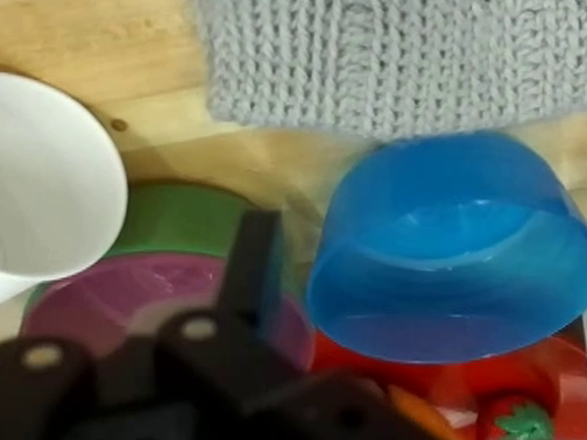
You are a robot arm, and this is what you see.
**Depth of point (585, 434) from the viewer? Tell me briefly.**
Maybe 53 cm.

**Okay, point (396, 34) versus point (248, 249): which one's closer to the camera? Tell me briefly.**
I'd say point (248, 249).

**Please tell me the depth of point (184, 16) as seen from the camera. Tell me briefly.**
The depth is 30 cm.

**Measure the straight-line distance from point (396, 34) to point (585, 434). Tell me briefly.**
~36 cm

**Measure point (184, 16) to point (396, 103), straight line. Tell me briefly.**
Close to 8 cm.

**In three-dimensional space, how far apart are point (580, 336) and point (248, 249)? Tell me briefly.**
approx 37 cm

**From the camera, how far is point (324, 245)? Tell me briefly.**
Somewhere near 34 cm.

